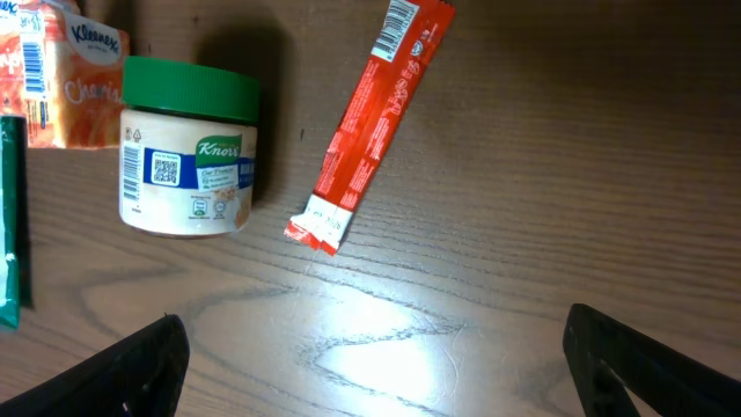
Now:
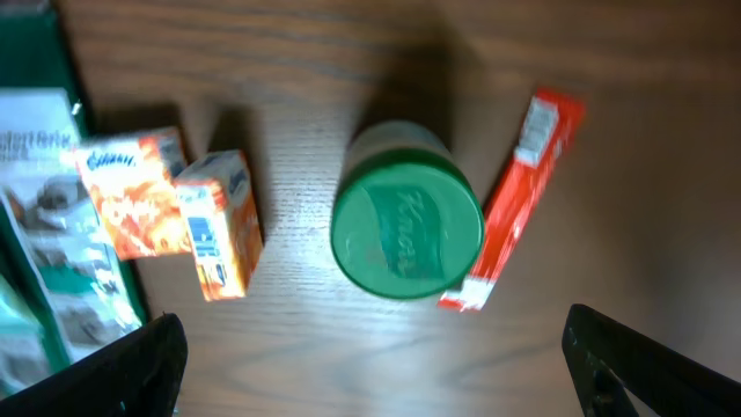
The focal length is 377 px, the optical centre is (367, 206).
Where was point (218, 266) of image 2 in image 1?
[42, 104]
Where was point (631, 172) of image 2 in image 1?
[514, 93]
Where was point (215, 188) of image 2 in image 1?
[50, 15]
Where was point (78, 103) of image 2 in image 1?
out of view
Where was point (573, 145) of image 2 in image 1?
[444, 53]
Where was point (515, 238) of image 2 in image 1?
[374, 154]
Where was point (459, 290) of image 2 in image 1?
[302, 212]
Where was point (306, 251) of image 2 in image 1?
hidden
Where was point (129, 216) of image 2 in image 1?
[1, 64]
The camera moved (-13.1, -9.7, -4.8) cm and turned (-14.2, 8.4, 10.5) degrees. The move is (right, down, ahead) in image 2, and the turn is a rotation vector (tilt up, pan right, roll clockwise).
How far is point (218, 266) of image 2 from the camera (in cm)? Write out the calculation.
In image 1: (42, 104)
Lens distortion: small
Without the rotation = (42, 104) rotated by (14.2, -8.4, -10.5) degrees = (-137, 54)
Shift in x = -137 - 218 = -355 px
Pixels from centre = -137 - 367 = -504 px
Depth = (focal length × move right - pixels from centre × move ahead) / shift = (377 × (-13.1) - (-504) × (-4.8)) / (-355) = (-4938.7 - 2419.2) / (-355) = -7357.9 / (-355) = 20.7 cm
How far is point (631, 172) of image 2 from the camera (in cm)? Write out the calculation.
In image 1: (514, 93)
Lens distortion: small
Without the rotation = (514, 93) rotated by (14.2, -8.4, -10.5) degrees = (434, -34)
Shift in y = -34 - 172 = -206 px
Pixels from centre = -34 - 206 = -240 px
Depth = (focal length × move down - pixels from centre × move ahead) / shift = (377 × (-9.7) - (-240) × (-4.8)) / (-206) = (-3656.9 - 1152) / (-206) = -4808.9 / (-206) = 23.3 cm
